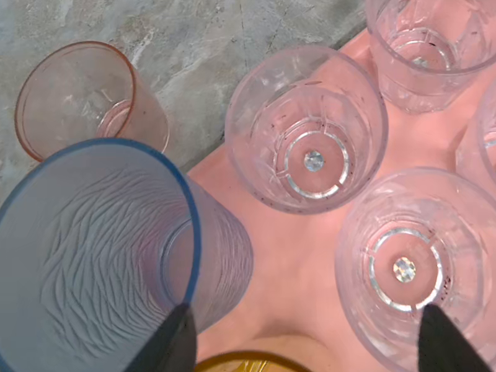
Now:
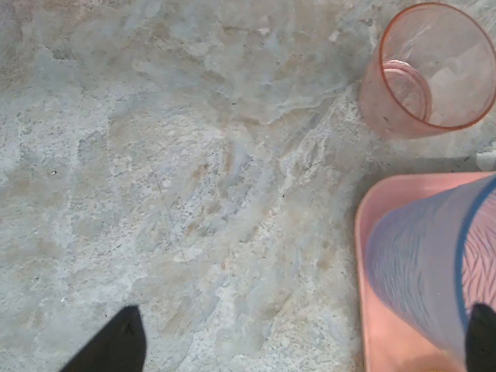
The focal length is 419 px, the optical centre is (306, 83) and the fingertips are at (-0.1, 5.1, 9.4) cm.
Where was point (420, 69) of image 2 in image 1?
[140, 96]
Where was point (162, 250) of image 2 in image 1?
out of view
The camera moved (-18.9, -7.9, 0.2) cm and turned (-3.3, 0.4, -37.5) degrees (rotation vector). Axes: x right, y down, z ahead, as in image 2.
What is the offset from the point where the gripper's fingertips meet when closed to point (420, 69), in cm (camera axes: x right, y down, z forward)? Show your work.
In image 1: (140, 96)
Lens distortion: small
Corrected for the turn = (140, 96) rotated by (3.3, -0.4, 37.5) degrees = (170, -32)
Parallax in x = 170 - 420 = -250 px
Pixels from centre = 170 - 306 = -136 px
Depth = (focal length * move right - pixels from centre * move ahead) / parallax = (419 * (-18.9) - (-136) * 0.2) / (-250) = (-7919.1 - (-27.2)) / (-250) = -7891.9 / (-250) = 31.6 cm
Right of the camera = (x - centre x) * depth / focal length = (420 - 306) * 31.6 / 419 = 8.6 cm
Down from the camera = (y - centre y) * depth / focal length = (69 - 83) * 31.6 / 419 = -1.1 cm
From the fingertips = (right, down, depth) - fingertips = (8.6, -1.1, 31.6) - (-0.1, 5.1, 9.4) = (8.7, -6.2, 22.2) cm
Between the fingers? no
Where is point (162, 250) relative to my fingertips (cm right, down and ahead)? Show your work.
In image 1: out of view, so can't triangulate
Estimated depth: about 26.3 cm
Right of the camera: about -9.0 cm
Down from the camera: about 9.8 cm
From the fingertips = (right, down, depth) - fingertips = (-9.0, 9.8, 26.3) - (-0.1, 5.1, 9.4) = (-8.9, 4.7, 16.9) cm
Between the fingers? no
